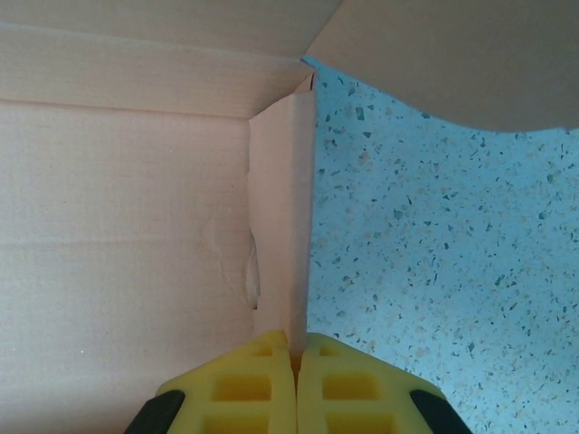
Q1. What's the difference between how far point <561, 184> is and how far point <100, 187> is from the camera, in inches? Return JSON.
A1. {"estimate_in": 2.4}

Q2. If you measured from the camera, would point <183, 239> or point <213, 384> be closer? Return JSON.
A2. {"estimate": "point <213, 384>"}

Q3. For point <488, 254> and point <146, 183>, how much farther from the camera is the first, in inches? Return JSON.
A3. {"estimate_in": 1.9}

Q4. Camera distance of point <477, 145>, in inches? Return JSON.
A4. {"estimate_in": 5.7}

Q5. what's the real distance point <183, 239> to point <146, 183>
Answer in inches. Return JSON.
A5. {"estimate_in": 0.8}

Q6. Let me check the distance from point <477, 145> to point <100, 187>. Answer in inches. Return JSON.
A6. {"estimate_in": 5.5}

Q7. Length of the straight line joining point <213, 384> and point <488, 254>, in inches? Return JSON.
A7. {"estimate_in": 5.2}

